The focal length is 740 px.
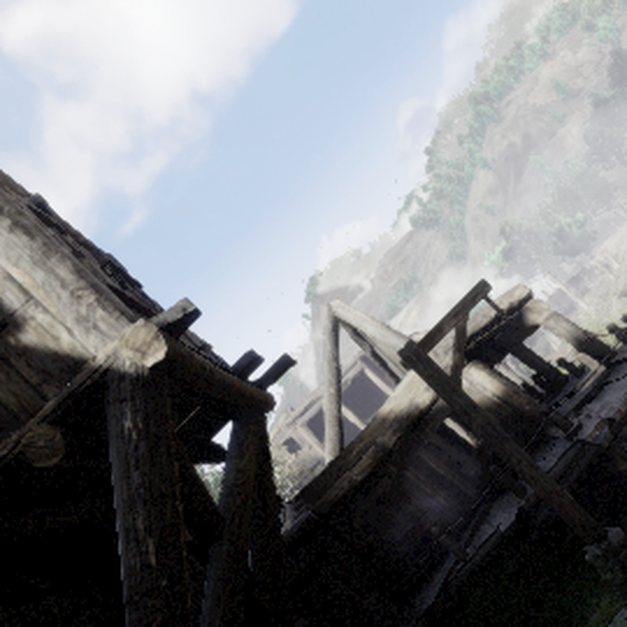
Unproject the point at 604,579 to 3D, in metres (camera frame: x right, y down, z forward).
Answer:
(3.71, 3.38, 8.84)

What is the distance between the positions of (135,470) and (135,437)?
23cm

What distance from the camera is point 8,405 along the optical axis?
5523mm

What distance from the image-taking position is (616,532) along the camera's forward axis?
29.1 feet

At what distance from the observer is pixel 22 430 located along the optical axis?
5356mm

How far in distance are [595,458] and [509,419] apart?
2815 millimetres

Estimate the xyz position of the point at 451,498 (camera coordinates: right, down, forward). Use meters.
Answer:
(2.93, 3.90, 15.01)

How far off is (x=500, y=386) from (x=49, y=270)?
11.5 metres

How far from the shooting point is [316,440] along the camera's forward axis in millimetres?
37824

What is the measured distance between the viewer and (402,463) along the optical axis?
15356 mm

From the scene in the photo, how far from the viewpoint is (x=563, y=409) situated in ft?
54.1

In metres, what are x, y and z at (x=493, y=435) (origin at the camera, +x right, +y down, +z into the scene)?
(2.38, 1.62, 9.41)

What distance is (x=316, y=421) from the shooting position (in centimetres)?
4018

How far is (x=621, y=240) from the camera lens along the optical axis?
235 ft

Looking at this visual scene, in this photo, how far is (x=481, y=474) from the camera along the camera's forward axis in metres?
15.0
